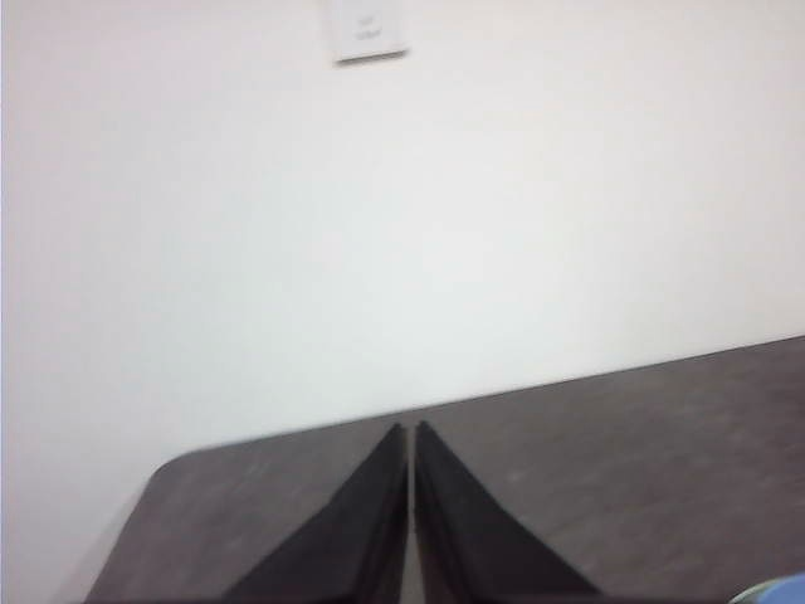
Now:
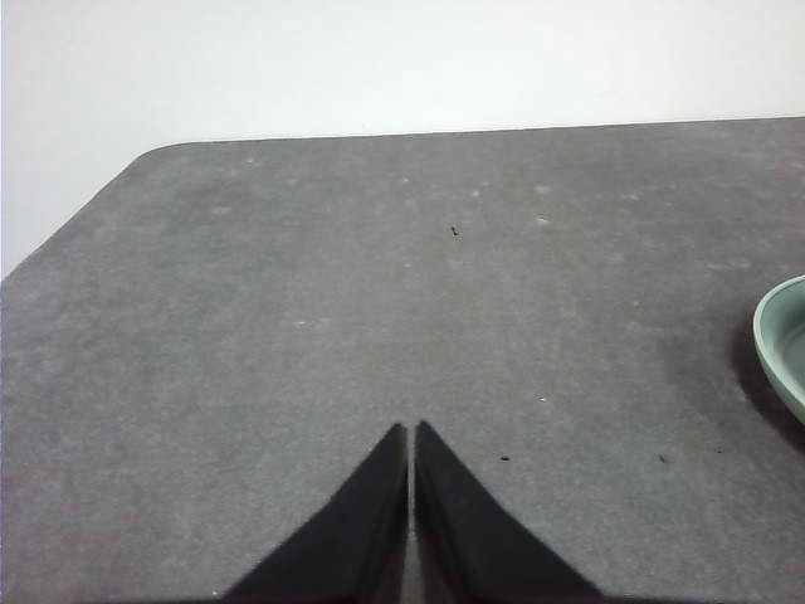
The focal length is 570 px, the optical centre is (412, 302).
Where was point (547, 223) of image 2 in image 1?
hidden
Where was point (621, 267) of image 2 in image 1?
hidden
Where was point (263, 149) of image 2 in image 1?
[249, 456]
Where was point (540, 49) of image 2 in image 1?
[477, 338]
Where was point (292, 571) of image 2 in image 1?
on the gripper
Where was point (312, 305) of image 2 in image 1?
out of view
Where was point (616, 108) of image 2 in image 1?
[551, 371]
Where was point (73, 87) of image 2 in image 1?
[76, 429]
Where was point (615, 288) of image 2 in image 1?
out of view
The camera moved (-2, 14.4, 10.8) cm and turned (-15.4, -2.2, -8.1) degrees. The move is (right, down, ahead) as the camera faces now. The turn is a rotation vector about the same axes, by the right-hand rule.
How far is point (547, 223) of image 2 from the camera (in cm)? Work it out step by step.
Match in image 1: hidden, so can't triangulate
Depth by eye ≈ 48.2 cm
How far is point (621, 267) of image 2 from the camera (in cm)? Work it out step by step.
Match in image 1: hidden, so can't triangulate
Depth by eye ≈ 41.7 cm
